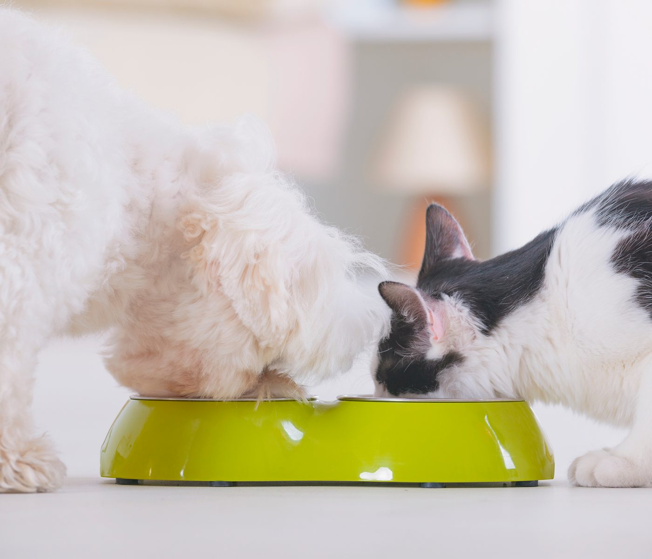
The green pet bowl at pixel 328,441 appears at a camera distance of 37.4 inches.
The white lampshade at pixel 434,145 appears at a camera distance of 97.4 inches.
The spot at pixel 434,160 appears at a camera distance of 97.4 inches.
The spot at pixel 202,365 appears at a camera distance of 37.2 inches.
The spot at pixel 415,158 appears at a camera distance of 97.8 inches.
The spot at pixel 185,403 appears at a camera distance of 37.7 inches.
